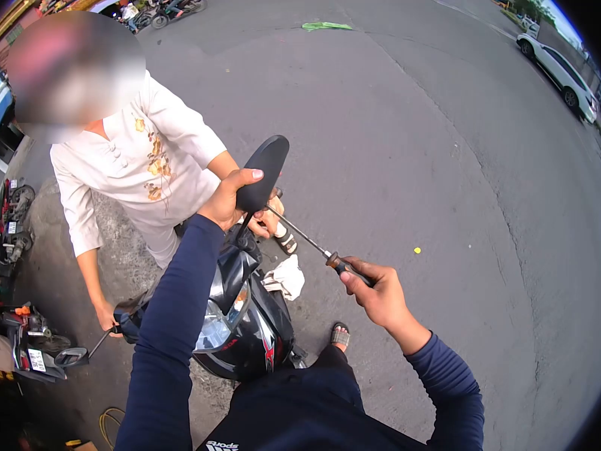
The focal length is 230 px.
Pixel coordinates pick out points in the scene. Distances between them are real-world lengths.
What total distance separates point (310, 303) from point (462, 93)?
9.422 feet

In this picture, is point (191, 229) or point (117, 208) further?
point (117, 208)

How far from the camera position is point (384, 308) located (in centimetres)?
30.3

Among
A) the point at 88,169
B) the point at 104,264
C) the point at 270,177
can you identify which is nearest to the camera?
the point at 270,177

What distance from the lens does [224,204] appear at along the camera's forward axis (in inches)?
12.70

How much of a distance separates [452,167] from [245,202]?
1996 mm

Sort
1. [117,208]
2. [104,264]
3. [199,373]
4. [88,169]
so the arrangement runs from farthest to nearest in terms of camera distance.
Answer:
[117,208] → [104,264] → [199,373] → [88,169]

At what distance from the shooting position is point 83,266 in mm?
429

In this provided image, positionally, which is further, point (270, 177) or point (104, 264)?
point (104, 264)

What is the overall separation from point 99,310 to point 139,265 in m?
1.147

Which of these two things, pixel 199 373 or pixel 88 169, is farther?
pixel 199 373

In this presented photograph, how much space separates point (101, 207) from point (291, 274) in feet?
6.429

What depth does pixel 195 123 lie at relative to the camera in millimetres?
516

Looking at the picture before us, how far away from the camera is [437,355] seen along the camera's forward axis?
27.6 cm

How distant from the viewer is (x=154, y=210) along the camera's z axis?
25.48 inches

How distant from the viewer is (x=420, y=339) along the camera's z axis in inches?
11.43

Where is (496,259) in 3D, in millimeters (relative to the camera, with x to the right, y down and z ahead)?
(1633, 261, 1386)

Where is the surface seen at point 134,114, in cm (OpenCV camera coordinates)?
(-41.8, -29.2, 43.1)

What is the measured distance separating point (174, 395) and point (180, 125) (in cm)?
58.6

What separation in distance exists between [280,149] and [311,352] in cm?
127.7

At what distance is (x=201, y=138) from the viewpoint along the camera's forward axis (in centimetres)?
52.2

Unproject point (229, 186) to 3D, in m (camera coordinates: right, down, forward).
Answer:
(-0.098, -0.054, 0.308)

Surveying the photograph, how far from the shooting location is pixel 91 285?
42.5 cm
